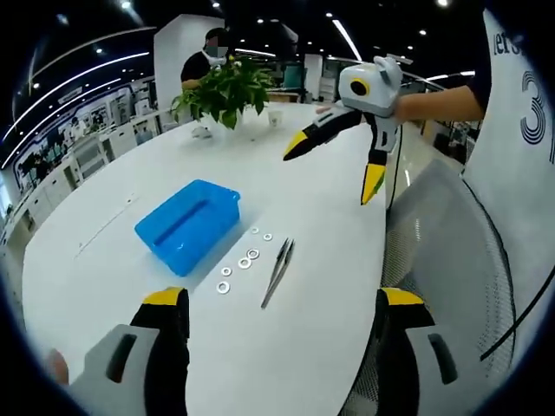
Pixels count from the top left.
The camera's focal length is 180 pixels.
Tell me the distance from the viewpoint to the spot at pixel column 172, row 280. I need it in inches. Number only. 9.0
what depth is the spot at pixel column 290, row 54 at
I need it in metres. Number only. 1.465
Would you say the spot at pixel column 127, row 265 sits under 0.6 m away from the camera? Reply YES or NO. YES.
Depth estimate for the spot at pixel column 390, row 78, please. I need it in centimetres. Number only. 15.3
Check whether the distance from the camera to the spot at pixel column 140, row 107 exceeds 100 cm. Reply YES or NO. YES.
